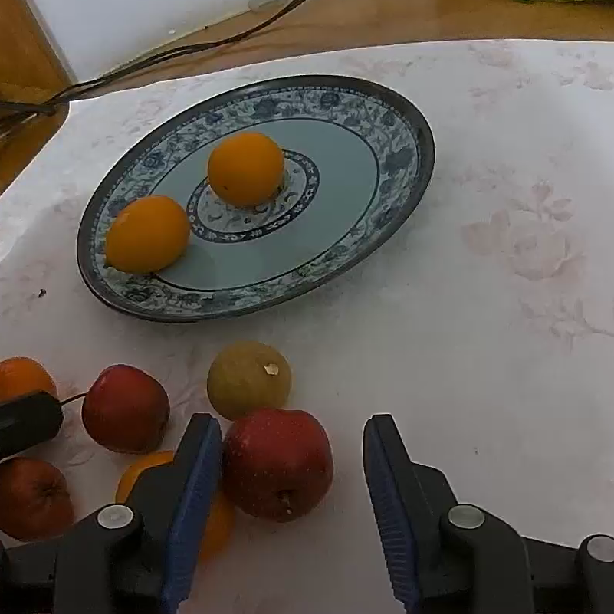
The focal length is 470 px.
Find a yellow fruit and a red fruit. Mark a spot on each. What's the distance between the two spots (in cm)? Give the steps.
Yellow fruit: pixel (247, 164), depth ~ 19.7 cm
Red fruit: pixel (277, 454), depth ~ 11.5 cm
Offset in the image plane ~ 10.0 cm
Depth offset = 19.7 - 11.5 = 8.2 cm
Total distance = sqrt(offset in the image plane**2 + depth offset**2) = sqrt(10.0**2 + 8.2**2) = 12.9 cm
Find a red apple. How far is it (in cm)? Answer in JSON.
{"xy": [29, 503], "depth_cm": 13.0}
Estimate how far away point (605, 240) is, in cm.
15.8
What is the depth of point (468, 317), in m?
0.157
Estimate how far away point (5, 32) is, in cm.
37.2
